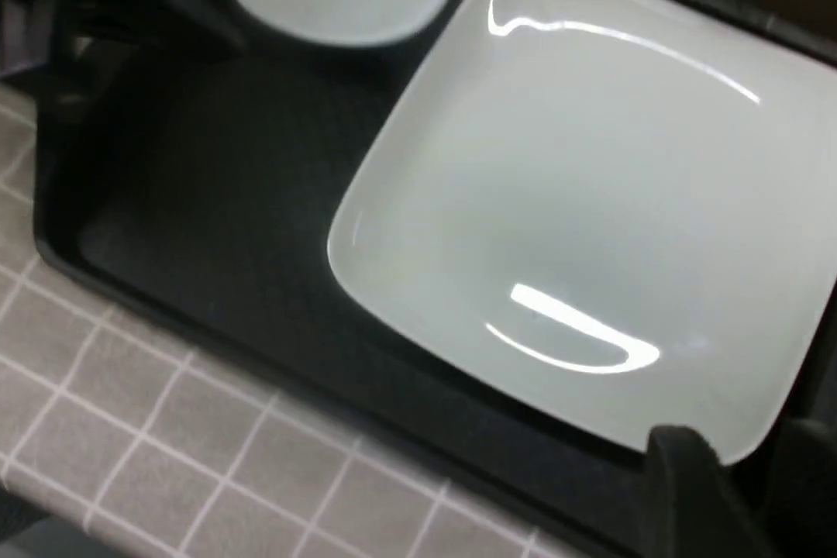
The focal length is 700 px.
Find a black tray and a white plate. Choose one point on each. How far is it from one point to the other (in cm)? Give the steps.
Black tray: at (193, 180), depth ~ 37.4 cm
White plate: at (600, 211), depth ~ 37.1 cm
Offset in the image plane ~ 21.6 cm
Depth offset = 37.4 - 37.1 = 0.3 cm
Distance = sqrt(offset in the image plane**2 + depth offset**2) = sqrt(21.6**2 + 0.3**2) = 21.6 cm
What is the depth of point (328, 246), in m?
0.35
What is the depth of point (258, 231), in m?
0.37
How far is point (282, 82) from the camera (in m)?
0.39
